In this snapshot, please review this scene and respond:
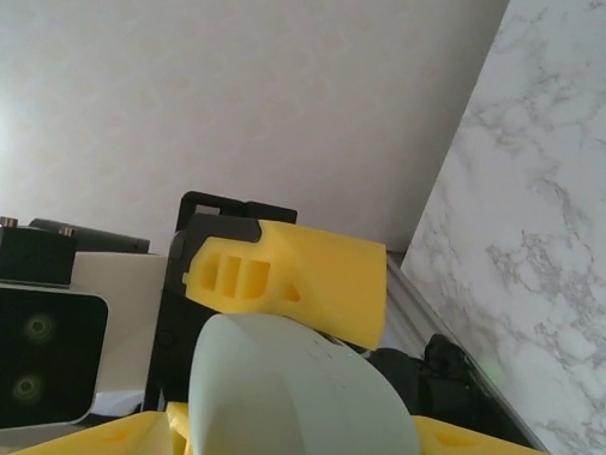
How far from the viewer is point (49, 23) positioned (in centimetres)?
55.4

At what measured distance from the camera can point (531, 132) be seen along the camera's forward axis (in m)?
0.529

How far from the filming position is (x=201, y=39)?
0.601 m

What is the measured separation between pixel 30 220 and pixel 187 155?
0.235 metres

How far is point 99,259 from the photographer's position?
0.159 m

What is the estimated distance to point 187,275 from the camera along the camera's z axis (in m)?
0.140

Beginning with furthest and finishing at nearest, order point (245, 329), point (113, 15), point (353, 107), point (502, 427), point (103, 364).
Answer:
point (353, 107) → point (113, 15) → point (502, 427) → point (103, 364) → point (245, 329)

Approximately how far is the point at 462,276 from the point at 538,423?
195 mm

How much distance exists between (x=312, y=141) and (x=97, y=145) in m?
0.293

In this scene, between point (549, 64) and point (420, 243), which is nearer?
point (549, 64)

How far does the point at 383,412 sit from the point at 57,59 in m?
0.630

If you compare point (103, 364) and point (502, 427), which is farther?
point (502, 427)

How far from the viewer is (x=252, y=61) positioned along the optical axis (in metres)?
0.628

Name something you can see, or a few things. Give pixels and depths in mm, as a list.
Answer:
- case [304,442]: 66 mm

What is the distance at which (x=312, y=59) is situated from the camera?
64.7 cm

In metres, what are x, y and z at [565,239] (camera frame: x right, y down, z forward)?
(0.246, 0.012, 0.454)

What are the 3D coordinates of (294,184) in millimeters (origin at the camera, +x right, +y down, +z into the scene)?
(-13, -63, 708)

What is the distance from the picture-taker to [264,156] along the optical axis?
2.234 feet
